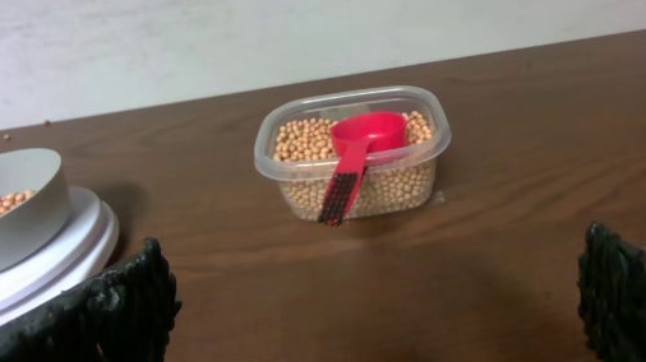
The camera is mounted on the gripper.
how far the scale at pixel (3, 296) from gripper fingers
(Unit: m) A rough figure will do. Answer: About 0.32 m.
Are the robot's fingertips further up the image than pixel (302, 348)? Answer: Yes.
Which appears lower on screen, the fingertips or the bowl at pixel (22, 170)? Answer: The fingertips.
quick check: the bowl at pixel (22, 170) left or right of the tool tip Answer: Left.
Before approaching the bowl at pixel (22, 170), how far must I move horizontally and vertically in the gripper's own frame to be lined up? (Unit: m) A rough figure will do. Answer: Left 0.30 m and down 0.11 m.
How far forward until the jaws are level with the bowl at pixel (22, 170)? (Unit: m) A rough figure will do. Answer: About 0.24 m.
